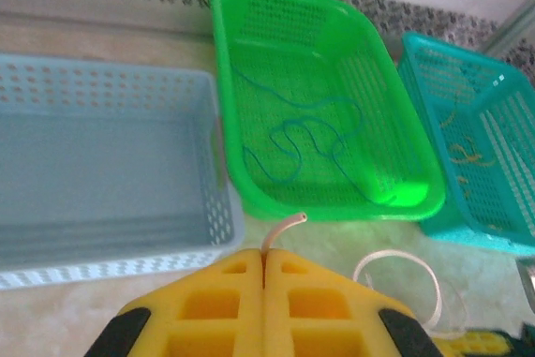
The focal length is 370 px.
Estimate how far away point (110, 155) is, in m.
0.415
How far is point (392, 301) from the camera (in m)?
0.068
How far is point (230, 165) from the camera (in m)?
0.353
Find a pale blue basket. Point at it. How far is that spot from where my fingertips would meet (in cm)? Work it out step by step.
Where the fingertips would meet: at (263, 269), depth ≈ 9.4 cm
Pale blue basket: at (96, 176), depth ≈ 39.6 cm
Forward = object depth − fingertip depth = 39.6 − 9.4 = 30.2 cm
Right of the fingertips ≈ -17.8 cm
Down from the fingertips ≈ 1.0 cm
Total distance = √(forward² + right² + down²) = √(30.2² + (-17.8)² + 1.0²) = 35.1 cm
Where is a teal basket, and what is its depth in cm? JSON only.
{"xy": [501, 146], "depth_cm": 63.5}
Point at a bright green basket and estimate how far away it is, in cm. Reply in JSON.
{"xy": [326, 139], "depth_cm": 53.7}
